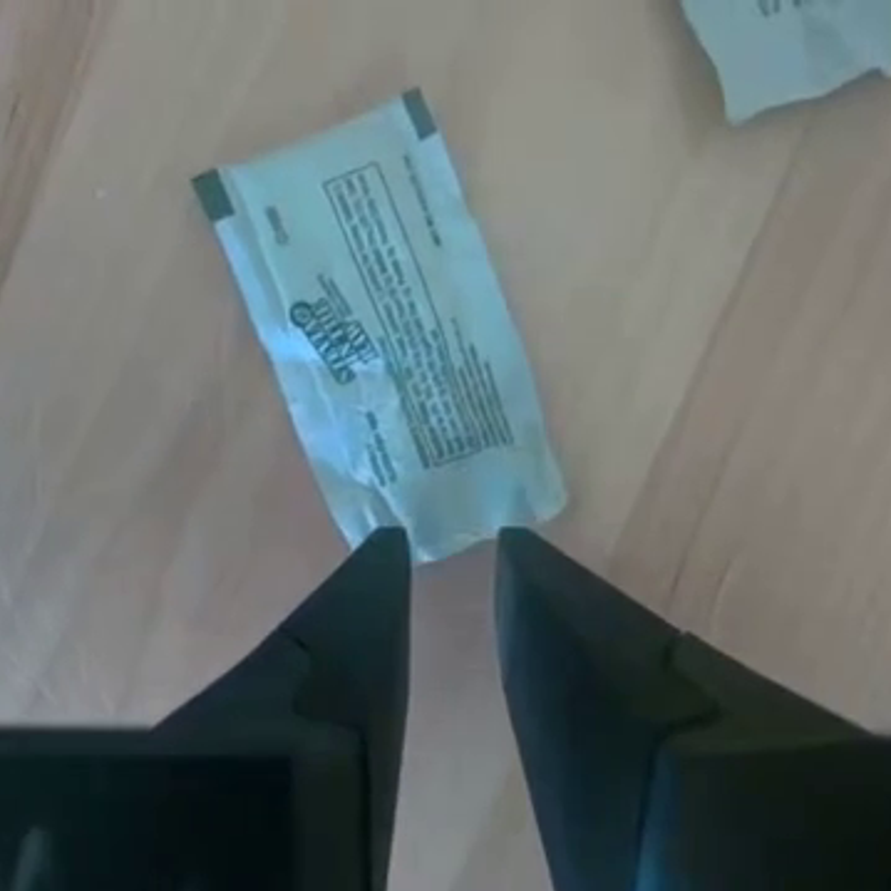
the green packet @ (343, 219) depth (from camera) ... 111mm.
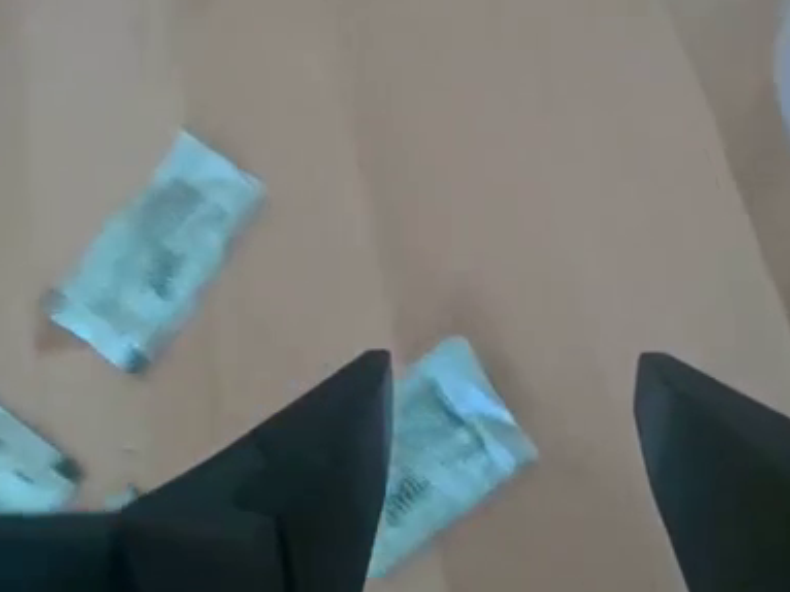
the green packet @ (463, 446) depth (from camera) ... 158mm.
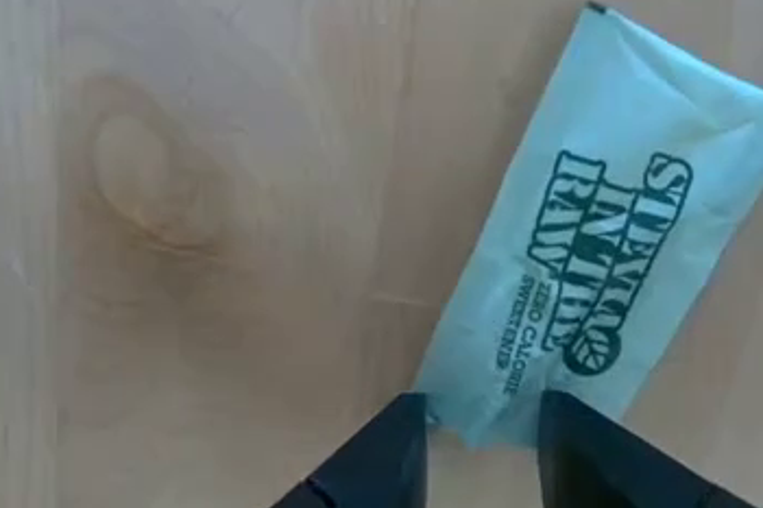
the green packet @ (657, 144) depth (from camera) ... 81mm.
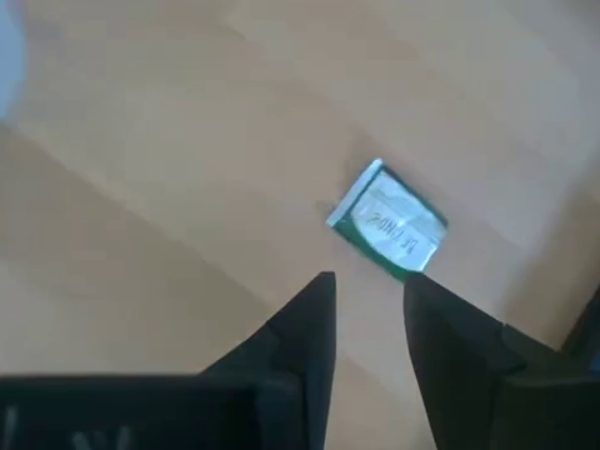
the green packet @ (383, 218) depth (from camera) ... 192mm.
